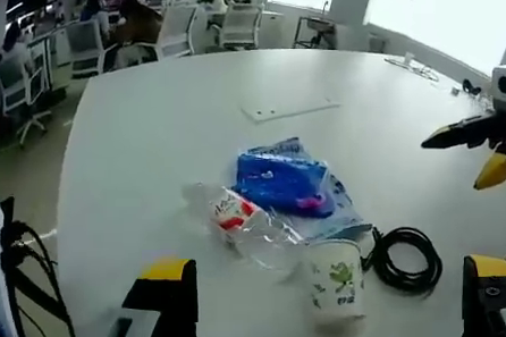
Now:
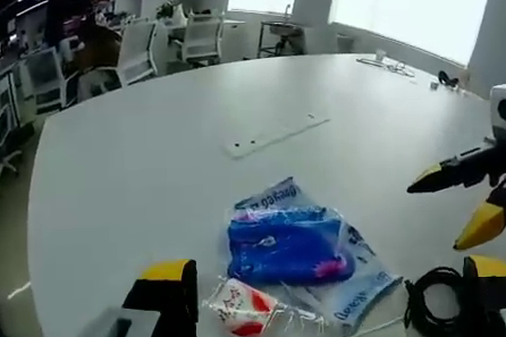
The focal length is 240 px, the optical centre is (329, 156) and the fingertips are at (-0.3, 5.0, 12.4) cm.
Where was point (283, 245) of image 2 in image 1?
[278, 179]
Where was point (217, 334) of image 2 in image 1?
[209, 237]
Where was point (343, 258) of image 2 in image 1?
[323, 196]
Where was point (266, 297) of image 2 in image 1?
[252, 205]
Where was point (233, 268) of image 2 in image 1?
[235, 188]
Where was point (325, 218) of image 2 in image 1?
[315, 166]
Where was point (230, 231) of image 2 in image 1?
[239, 161]
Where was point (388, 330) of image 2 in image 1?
[340, 245]
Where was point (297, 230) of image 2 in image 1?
[292, 170]
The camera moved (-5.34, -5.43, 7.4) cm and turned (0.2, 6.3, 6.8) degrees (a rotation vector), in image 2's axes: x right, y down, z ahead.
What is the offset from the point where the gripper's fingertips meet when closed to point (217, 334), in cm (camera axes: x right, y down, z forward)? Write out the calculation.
Match in image 1: (209, 237)
Lens distortion: too large to triangulate
Depth by eye ~ 16.9 cm
Right of the camera ~ -11.2 cm
Down from the camera ~ 17.7 cm
Offset = (right, down, depth) - fingertips = (-11.2, 17.7, 16.9) - (-0.3, 5.0, 12.4) = (-10.9, 12.7, 4.5) cm
Between the fingers? no
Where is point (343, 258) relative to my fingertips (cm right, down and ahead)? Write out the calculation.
Match in image 1: (323, 196)
Lens distortion: too large to triangulate
Depth by eye ~ 25.6 cm
Right of the camera ~ 1.5 cm
Down from the camera ~ 11.6 cm
Offset = (right, down, depth) - fingertips = (1.5, 11.6, 25.6) - (-0.3, 5.0, 12.4) = (1.8, 6.6, 13.2) cm
Between the fingers? no
